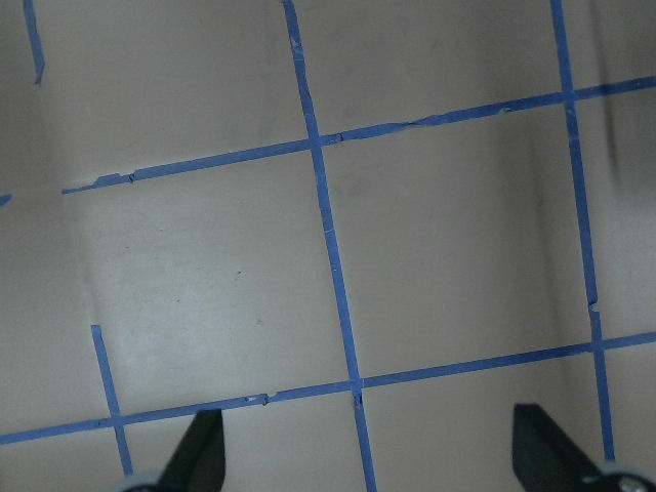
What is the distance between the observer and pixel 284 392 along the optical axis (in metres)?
0.479

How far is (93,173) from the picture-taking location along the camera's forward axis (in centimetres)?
46.1

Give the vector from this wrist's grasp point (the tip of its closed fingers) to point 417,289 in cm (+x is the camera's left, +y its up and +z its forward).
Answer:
(-7.3, 1.5, 30.3)

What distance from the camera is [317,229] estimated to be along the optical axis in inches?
18.11

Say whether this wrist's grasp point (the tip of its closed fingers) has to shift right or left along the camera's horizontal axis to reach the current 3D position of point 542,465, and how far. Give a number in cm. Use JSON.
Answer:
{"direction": "right", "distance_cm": 4.4}

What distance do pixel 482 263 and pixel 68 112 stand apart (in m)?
0.423

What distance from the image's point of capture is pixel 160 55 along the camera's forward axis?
0.447 meters

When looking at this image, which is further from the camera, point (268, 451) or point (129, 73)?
point (268, 451)

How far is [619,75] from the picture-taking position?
0.436 metres

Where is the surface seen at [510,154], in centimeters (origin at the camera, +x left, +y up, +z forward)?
(-16.9, 8.6, 44.7)

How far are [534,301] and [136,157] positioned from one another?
1.338 ft

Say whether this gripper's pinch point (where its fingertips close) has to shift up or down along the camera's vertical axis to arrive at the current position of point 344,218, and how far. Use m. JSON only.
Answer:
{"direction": "up", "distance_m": 0.084}

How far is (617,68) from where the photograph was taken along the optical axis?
1.428 ft

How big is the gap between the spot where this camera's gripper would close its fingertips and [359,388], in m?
0.327

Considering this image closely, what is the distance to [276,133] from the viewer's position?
0.452 meters

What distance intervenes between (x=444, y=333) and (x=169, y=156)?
31.7 centimetres

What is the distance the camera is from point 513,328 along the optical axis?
46.5cm

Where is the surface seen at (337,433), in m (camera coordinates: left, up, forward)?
(-0.008, -0.189, 0.482)

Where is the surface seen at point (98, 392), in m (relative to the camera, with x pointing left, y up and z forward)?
(0.235, -0.149, 0.484)

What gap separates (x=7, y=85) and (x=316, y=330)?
0.380 metres

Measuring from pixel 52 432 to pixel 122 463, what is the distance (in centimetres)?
7.9

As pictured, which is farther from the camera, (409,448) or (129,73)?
(409,448)

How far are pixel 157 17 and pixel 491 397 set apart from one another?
0.485 metres

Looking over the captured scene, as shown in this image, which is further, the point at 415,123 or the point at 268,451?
the point at 268,451

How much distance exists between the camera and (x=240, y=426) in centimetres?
48.4
